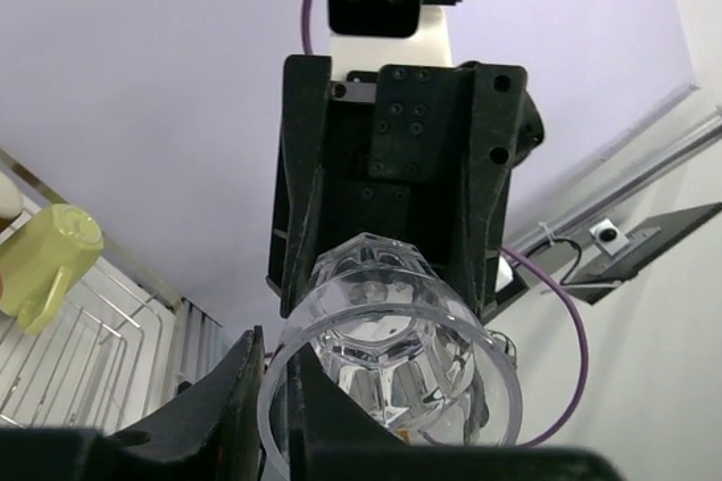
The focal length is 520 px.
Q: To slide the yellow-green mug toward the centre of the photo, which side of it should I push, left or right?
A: left
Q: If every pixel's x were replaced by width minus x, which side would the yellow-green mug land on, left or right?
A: right
